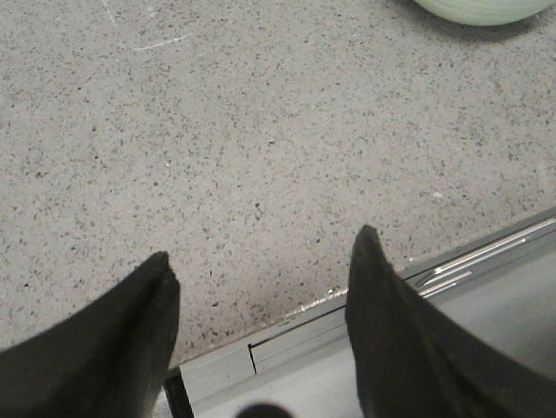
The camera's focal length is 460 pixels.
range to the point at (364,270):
11 centimetres
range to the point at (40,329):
24 centimetres
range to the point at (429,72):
30 centimetres
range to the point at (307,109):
29 centimetres
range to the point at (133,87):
29 centimetres
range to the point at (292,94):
29 centimetres
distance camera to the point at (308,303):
24 centimetres
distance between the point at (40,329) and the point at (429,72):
27 centimetres
